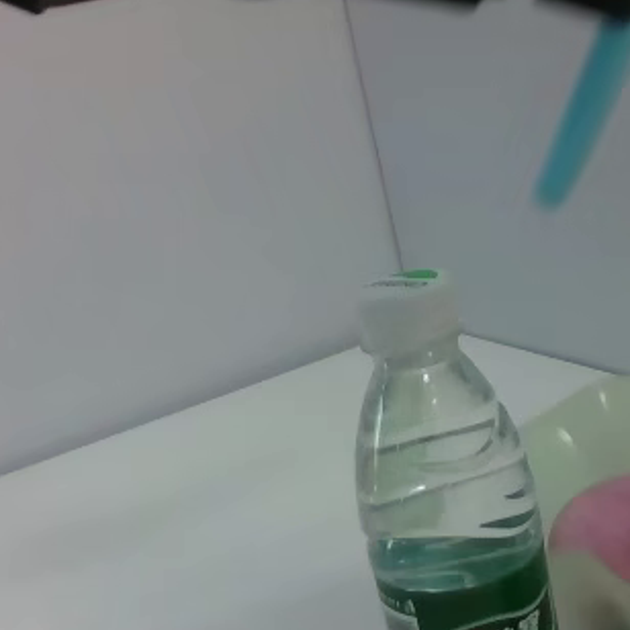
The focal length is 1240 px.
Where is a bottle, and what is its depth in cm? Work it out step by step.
Location: (444, 479)
Edge pixels: (368, 547), (539, 513)
Span in the image = sqrt((539 - 368)^2 + (547 - 513)^2) = 174 px
True span: about 5.7 cm
Distance = focal length * true span / span in the image = 1240 * 5.7 / 174 = 40.6 cm
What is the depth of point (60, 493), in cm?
79.8
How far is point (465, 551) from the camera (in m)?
0.394
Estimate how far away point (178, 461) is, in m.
0.811
